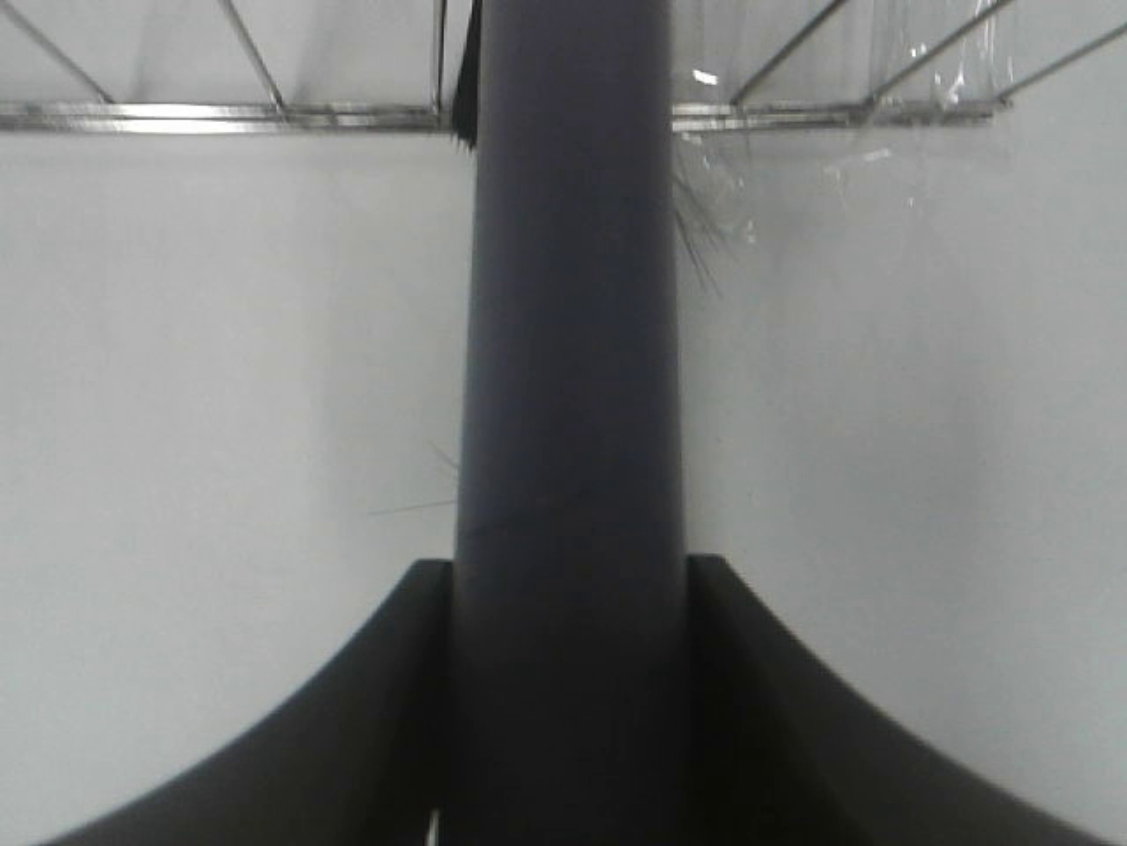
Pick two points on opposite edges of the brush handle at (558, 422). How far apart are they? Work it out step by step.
True size ≈ 2.6 cm
Endpoints: (465, 421), (676, 425)
Size in the image = √((676 - 465)² + (425 - 421)²) = 211 px
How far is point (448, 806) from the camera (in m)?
0.097
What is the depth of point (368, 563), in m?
0.229
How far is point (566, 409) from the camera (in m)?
0.103
